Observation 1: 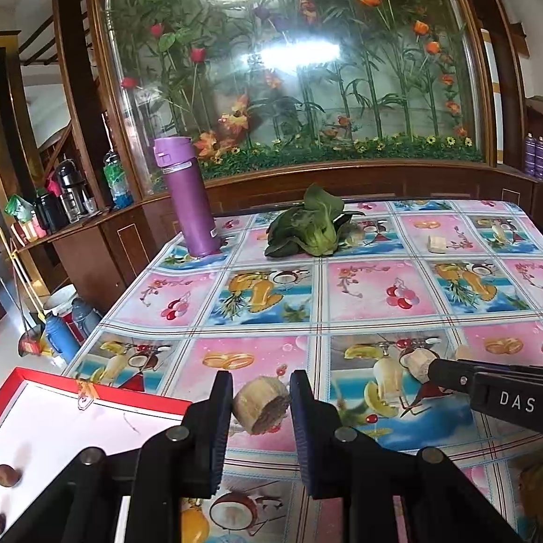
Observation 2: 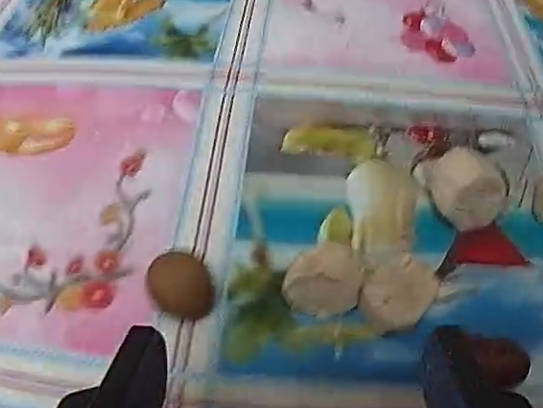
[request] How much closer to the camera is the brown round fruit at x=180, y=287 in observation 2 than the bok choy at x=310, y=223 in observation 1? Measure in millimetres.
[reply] 207
